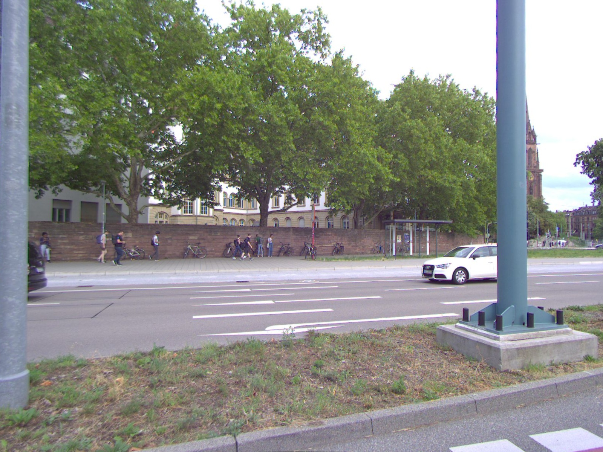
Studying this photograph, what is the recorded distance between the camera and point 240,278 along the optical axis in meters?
15.4

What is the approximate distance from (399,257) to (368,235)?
1126 cm

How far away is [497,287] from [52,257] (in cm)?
1023

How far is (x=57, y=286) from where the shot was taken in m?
9.83

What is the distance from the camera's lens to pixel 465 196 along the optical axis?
43816mm

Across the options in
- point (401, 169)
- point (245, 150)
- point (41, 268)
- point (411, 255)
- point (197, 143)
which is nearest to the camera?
point (41, 268)

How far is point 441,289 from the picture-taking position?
1105 centimetres

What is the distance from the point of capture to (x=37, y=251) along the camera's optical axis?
33.9 ft

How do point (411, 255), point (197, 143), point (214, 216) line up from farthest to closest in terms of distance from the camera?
point (214, 216) > point (411, 255) > point (197, 143)

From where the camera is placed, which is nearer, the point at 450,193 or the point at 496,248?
the point at 496,248

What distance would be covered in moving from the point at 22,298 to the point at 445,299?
10532 mm

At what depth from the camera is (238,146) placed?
1989 centimetres

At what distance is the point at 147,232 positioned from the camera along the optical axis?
23.6m

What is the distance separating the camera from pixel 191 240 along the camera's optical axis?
983 inches

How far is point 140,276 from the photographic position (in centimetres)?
1549

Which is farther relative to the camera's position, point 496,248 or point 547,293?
point 547,293

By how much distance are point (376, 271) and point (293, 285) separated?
6.77m

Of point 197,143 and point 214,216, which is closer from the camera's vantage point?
point 197,143

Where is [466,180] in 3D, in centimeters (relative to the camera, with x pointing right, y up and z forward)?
(1616, 424, 3631)

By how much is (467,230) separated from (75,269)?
1663 inches

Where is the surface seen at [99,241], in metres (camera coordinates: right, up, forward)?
(-11.12, -0.83, 20.50)

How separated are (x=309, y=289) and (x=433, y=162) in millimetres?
27470

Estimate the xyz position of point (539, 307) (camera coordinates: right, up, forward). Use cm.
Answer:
(449, -149, 699)
